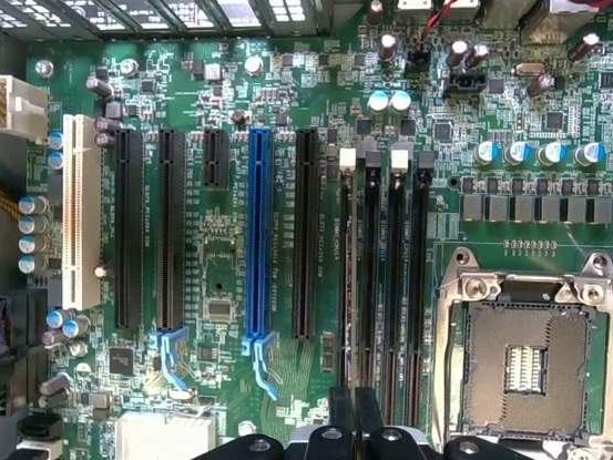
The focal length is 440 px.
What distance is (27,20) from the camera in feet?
0.61

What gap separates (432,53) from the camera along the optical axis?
186 millimetres

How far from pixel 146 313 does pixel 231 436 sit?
69 mm

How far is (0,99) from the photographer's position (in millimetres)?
181

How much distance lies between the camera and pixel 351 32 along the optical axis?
0.625 feet

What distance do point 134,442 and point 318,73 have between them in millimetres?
186

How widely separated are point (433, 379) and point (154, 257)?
0.14 metres

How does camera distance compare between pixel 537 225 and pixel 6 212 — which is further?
pixel 6 212

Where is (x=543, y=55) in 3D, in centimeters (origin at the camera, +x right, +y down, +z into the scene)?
(10.0, -7.3, 18.0)

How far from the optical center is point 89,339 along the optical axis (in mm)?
209

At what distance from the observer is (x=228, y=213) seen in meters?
0.20

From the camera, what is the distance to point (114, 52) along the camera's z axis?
204 mm

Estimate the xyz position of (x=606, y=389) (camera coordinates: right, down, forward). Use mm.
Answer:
(128, 68, 179)

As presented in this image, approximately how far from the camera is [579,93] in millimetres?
179

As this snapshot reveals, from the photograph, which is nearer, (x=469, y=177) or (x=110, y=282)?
(x=469, y=177)

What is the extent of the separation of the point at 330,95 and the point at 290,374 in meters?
0.13

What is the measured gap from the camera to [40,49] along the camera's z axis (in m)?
0.21

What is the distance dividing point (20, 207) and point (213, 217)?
0.09 meters

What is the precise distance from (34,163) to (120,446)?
0.453 ft

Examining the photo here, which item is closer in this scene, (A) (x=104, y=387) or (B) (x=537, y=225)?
(B) (x=537, y=225)

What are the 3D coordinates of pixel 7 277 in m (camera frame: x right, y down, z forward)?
(-0.139, 0.022, 0.204)
